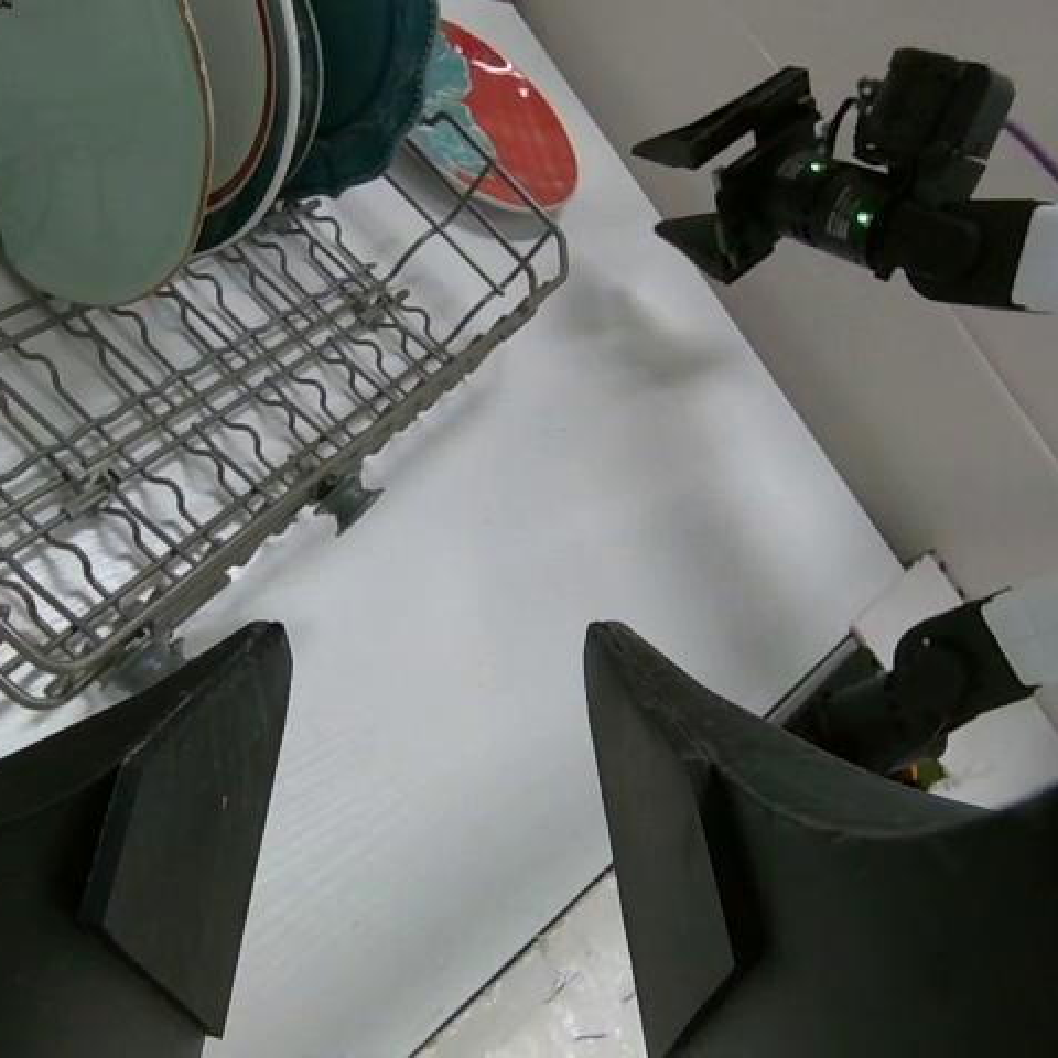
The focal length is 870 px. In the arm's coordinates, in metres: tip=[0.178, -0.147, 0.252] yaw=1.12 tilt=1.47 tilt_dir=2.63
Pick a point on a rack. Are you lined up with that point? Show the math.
Rack: at (42, 474)
Spot straight below the gripper: (114, 884)
Error right in the image ≈ -0.067 m
Error up in the image ≈ 0.168 m
Image right, in the arm's axes = (cos(yaw), sin(yaw)) = (cos(1.12), sin(1.12)) = (0.436, 0.900)
Image up, in the arm's axes = (-sin(yaw), cos(yaw)) = (-0.900, 0.436)
Move = error right × image right + error up × image up = -0.067 × (0.436, 0.900) + 0.168 × (-0.900, 0.436) = (-0.180, 0.013) m
Target = tip + move = (0.178, -0.147) + (-0.180, 0.013) = (-0.002, -0.134) m
Length of the move = √((-0.180)² + 0.013²) = 0.180 m
Lined up (within 0.02 m)? 0.180 ≥ 0.02, so no
